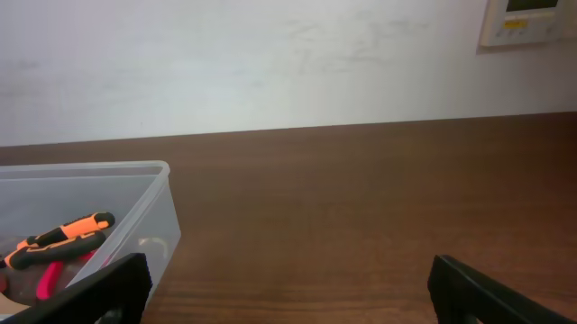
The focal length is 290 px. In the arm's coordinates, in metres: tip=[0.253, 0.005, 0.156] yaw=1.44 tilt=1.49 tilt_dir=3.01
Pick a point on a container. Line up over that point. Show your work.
Container: at (50, 193)
Where the gripper would land: below the picture
Offset right in the picture ≈ -0.297 m
Offset up in the picture ≈ 0.222 m
Picture right, in the arm's axes = (cos(yaw), sin(yaw)) = (cos(1.44), sin(1.44)) = (0.130, 0.991)
Picture up, in the arm's axes = (-sin(yaw), cos(yaw)) = (-0.991, 0.130)
Move = offset right × picture right + offset up × picture up = -0.297 × (0.130, 0.991) + 0.222 × (-0.991, 0.130) = (-0.259, -0.265) m
Goal = tip + move = (0.253, 0.005) + (-0.259, -0.265) = (-0.006, -0.260) m
Length of the move = √((-0.259)² + (-0.265)²) = 0.371 m
Lined up before the move (within 0.02 m)? 0.371 ≥ 0.02, so no
